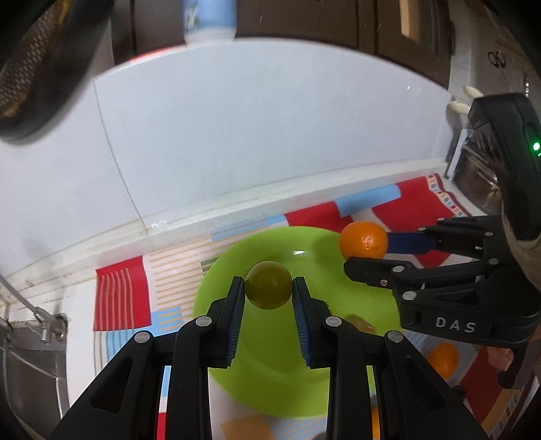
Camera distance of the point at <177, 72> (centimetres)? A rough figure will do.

14 cm

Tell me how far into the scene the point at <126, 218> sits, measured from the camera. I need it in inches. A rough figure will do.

9 in

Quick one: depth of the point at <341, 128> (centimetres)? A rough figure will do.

25 cm

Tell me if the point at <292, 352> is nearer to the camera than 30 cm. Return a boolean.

true

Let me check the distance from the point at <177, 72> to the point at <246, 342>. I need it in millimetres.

268 mm

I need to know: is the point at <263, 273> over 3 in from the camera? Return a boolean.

true

